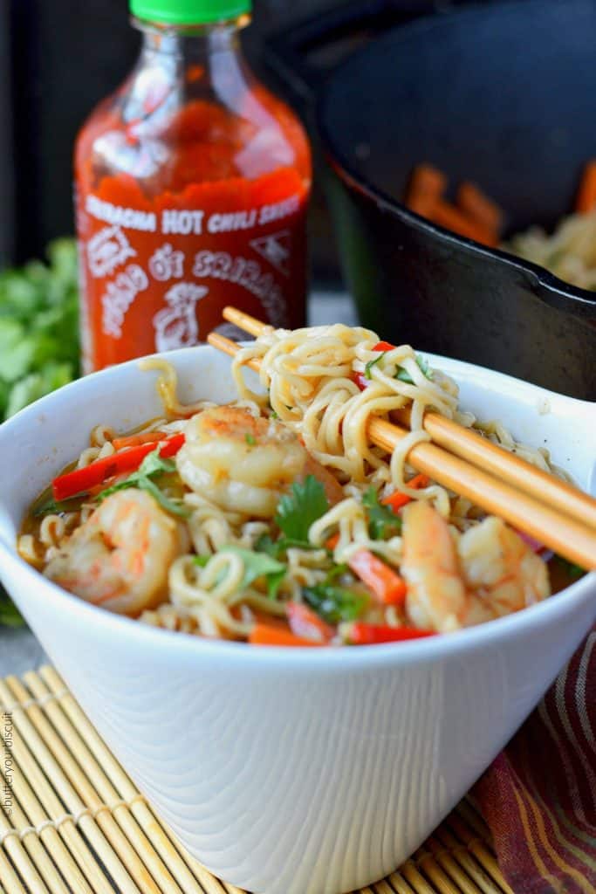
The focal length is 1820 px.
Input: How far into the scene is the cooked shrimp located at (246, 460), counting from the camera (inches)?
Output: The range from the camera to the cooked shrimp located at (246, 460) is 17.6 inches.
